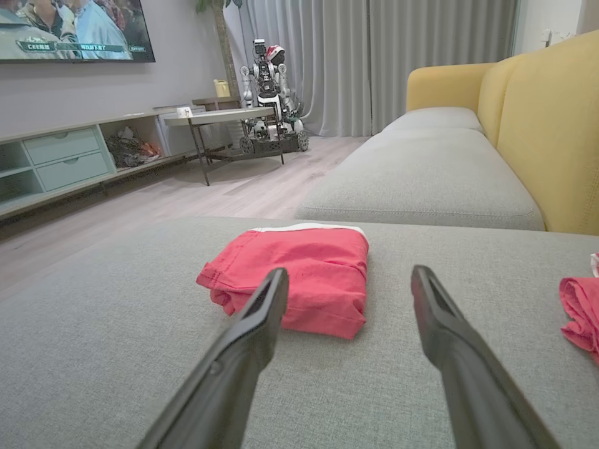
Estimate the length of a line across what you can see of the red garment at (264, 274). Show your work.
True size ≈ 15.0 cm
Edges: (203, 268), (365, 284)
Apparent size = √((365 - 203)² + (284 - 268)²) = 163 px
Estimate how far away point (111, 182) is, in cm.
245.9
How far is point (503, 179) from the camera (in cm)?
77.6
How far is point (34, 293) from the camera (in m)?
0.404
